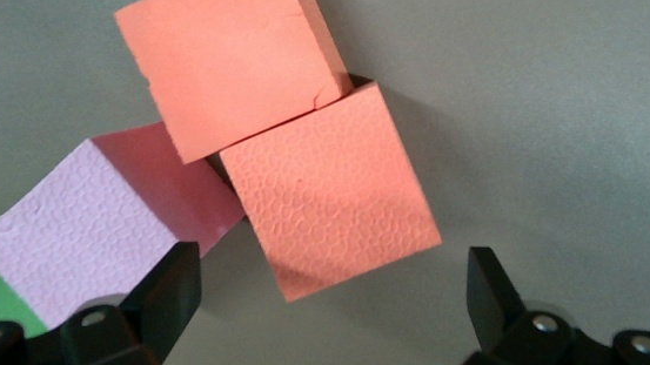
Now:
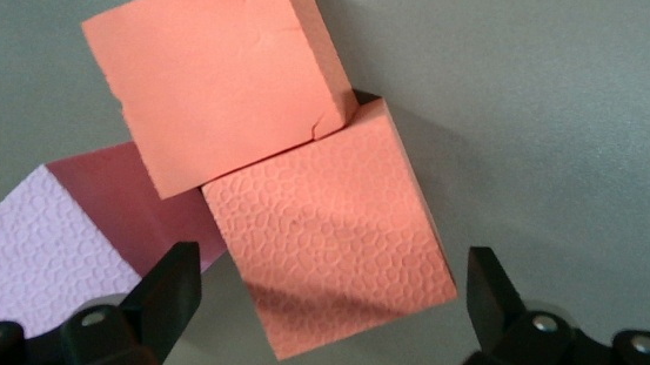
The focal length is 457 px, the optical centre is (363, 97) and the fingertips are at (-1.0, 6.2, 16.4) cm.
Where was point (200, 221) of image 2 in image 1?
[219, 189]
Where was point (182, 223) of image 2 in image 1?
[205, 190]
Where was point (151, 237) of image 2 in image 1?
[178, 202]
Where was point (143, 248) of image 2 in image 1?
[176, 210]
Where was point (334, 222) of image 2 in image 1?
[334, 179]
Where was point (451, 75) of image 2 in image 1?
[436, 59]
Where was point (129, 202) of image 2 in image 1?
[159, 172]
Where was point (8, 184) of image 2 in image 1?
[55, 159]
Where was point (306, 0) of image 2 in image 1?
out of view
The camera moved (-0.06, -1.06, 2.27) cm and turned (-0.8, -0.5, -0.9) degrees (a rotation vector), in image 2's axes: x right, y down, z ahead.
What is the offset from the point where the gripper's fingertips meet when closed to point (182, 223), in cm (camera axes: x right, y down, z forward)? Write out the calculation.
In image 1: (205, 190)
Lens distortion: small
Without the rotation = (205, 190) rotated by (0.8, 0.5, 0.9) degrees = (208, 181)
Disparity in y = 181 - 223 = -42 px
Pixels from centre = 181 - 97 = 84 px
Depth = (focal length * move down - pixels from centre * move ahead) / disparity = (457 * (-1.06) - 84 * 2.27) / (-42) = (-484.42 - 190.68) / (-42) = -675.1 / (-42) = 16.1 cm
Right of the camera = (x - centre x) * depth / focal length = (182 - 363) * 16.1 / 457 = -6.4 cm
Down from the camera = (y - centre y) * depth / focal length = (223 - 97) * 16.1 / 457 = 4.4 cm
From the fingertips = (right, down, depth) - fingertips = (-6.4, 4.4, 16.1) - (-1.0, 6.2, 16.4) = (-5.4, -1.8, -0.3) cm
Would closing now pinch that exact spot? no
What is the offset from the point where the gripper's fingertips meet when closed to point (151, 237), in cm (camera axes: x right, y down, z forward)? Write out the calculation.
In image 1: (178, 202)
Lens distortion: small
Without the rotation = (178, 202) rotated by (0.8, 0.5, 0.9) degrees = (182, 192)
Disparity in y = 192 - 237 = -45 px
Pixels from centre = 192 - 97 = 95 px
Depth = (focal length * move down - pixels from centre * move ahead) / disparity = (457 * (-1.06) - 95 * 2.27) / (-45) = (-484.42 - 215.65) / (-45) = -700.07 / (-45) = 15.6 cm
Right of the camera = (x - centre x) * depth / focal length = (151 - 363) * 15.6 / 457 = -7.2 cm
Down from the camera = (y - centre y) * depth / focal length = (237 - 97) * 15.6 / 457 = 4.8 cm
From the fingertips = (right, down, depth) - fingertips = (-7.2, 4.8, 15.6) - (-1.0, 6.2, 16.4) = (-6.2, -1.4, -0.8) cm
Would closing now pinch that exact spot? no
